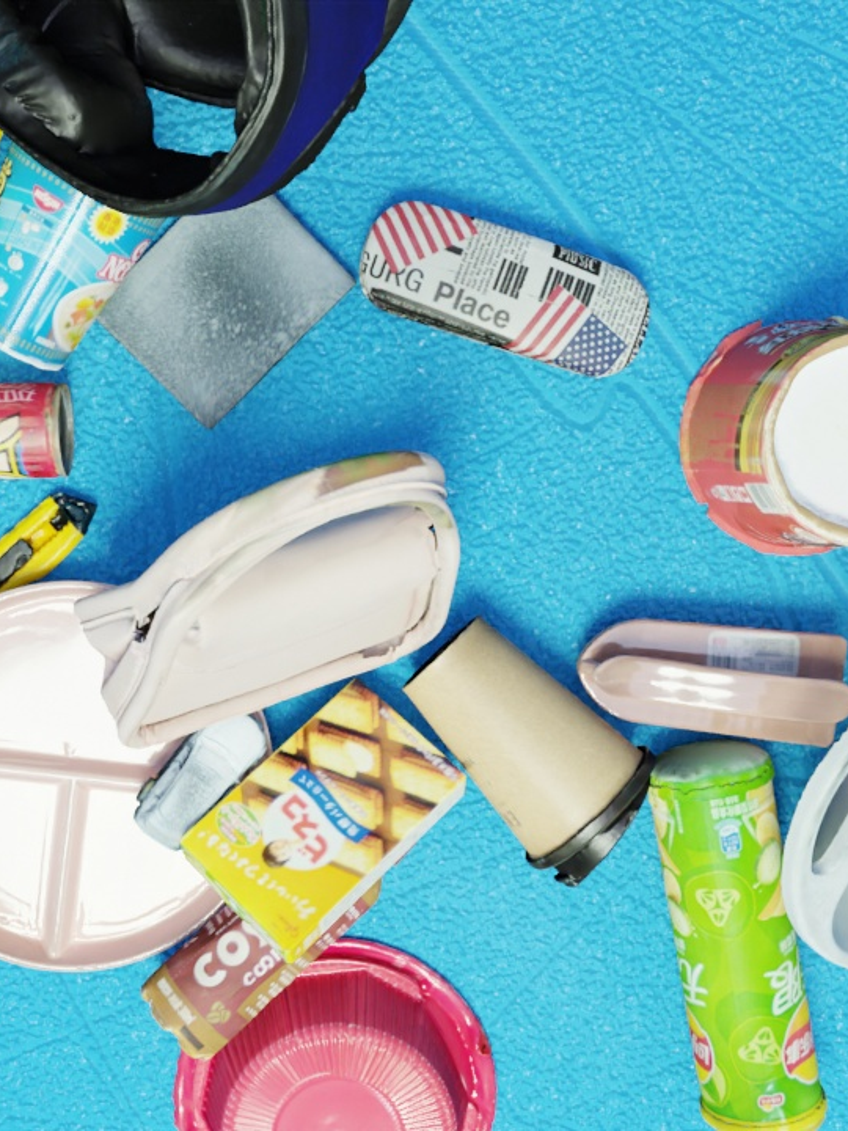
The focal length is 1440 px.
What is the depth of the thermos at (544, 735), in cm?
80.4
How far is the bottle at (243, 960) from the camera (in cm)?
82.3
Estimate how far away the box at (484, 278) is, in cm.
79.8
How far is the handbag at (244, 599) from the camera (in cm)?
70.5
